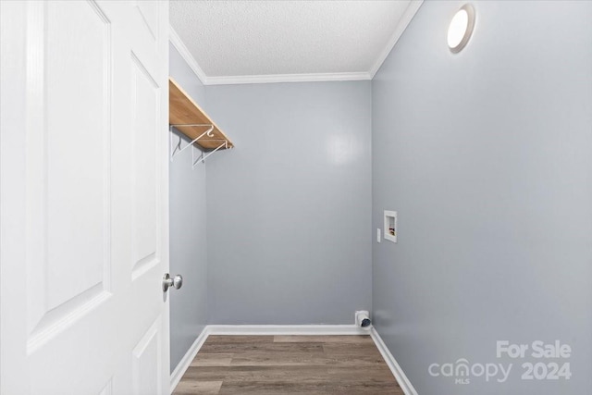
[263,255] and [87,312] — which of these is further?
[263,255]

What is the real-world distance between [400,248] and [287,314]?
129 cm

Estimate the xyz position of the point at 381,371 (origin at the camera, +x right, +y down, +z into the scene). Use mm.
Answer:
(616, 1252, 2102)

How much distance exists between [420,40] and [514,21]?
2.55 feet

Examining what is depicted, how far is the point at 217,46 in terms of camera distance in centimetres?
219

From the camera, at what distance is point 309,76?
8.72ft

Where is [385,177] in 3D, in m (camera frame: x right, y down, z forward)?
(0.71, -0.16, 2.31)

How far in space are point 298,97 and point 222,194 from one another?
44.9 inches

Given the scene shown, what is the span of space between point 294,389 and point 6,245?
197 cm

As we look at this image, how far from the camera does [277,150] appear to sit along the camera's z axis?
270 cm

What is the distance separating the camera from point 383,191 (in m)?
2.36

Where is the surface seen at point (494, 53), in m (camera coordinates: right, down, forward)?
(0.72, -0.52, 1.06)

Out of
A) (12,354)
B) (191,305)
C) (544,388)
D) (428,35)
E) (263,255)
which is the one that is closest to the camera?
(12,354)

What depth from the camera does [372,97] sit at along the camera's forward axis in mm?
2641

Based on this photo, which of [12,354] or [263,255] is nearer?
[12,354]

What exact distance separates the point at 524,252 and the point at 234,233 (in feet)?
7.26

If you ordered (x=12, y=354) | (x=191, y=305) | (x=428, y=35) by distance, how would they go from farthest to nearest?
(x=191, y=305), (x=428, y=35), (x=12, y=354)

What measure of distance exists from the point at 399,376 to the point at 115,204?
2113 millimetres

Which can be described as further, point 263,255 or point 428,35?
point 263,255

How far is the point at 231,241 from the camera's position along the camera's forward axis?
272 cm

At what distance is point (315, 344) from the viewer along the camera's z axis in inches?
97.3

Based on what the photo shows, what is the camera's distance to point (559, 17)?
2.67 ft

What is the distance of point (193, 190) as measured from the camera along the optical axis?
2396 mm
